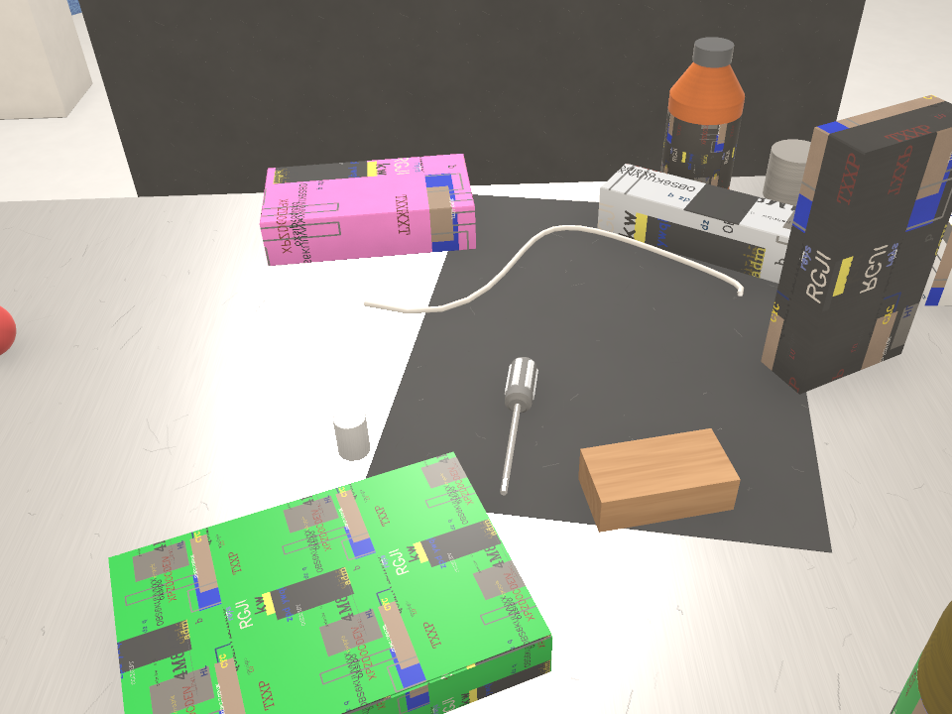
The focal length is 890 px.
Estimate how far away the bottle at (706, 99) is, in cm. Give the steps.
Actual span: about 11.0 cm
Endpoints: (692, 179), (717, 38)
Span in pixels = sqrt((717 - 692)^2 + (179 - 38)^2) = 143 px
Depth = focal length * actual span / span in pixels = 890 * 11.0 / 143 = 68.5 cm
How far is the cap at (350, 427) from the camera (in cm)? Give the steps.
Actual span: about 3.3 cm
Endpoints: (347, 406), (355, 460)
Span in pixels = sqrt((355 - 347)^2 + (460 - 406)^2) = 55 px
Depth = focal length * actual span / span in pixels = 890 * 3.3 / 55 = 53.4 cm
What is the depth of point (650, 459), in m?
0.502
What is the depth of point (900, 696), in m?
0.316
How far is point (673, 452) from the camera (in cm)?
50.6
